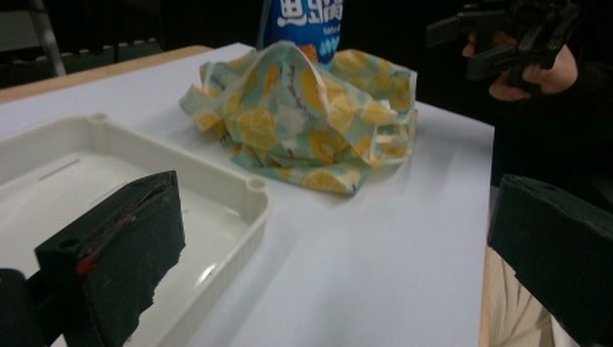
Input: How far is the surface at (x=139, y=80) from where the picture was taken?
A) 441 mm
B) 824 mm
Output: A
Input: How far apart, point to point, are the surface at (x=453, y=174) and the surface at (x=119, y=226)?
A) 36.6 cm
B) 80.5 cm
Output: A
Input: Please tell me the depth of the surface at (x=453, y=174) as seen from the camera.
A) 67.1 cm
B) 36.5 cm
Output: B
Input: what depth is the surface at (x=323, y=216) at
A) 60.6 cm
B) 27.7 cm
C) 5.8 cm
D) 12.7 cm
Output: B
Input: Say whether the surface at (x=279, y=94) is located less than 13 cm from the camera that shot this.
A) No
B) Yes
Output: A
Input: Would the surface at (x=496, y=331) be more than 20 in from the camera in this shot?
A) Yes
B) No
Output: B
